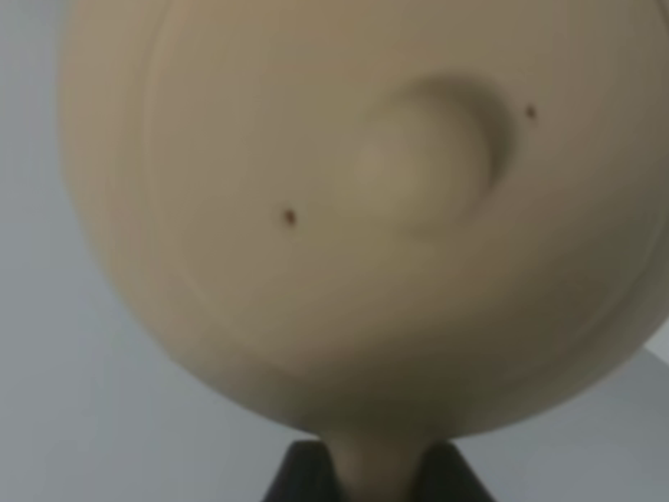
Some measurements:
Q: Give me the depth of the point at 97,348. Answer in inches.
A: 14.9 in
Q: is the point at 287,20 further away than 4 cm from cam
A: yep
